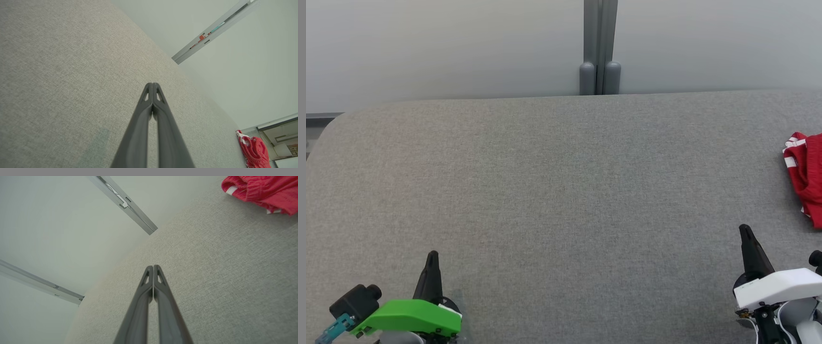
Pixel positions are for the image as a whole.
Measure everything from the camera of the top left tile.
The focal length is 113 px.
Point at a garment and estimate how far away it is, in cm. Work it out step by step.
Position in the image: (254, 150)
Edges: (242, 152), (265, 145)
Size in pixels = sqrt((265 - 242)**2 + (152 - 145)**2) = 24 px
True size ~ 8.9 cm
Distance from the camera = focal length * true size / size in pixels = 113 * 8.9 / 24 = 41.9 cm
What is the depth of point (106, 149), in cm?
14.2
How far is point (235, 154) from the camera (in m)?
0.372
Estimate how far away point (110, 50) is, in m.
0.230
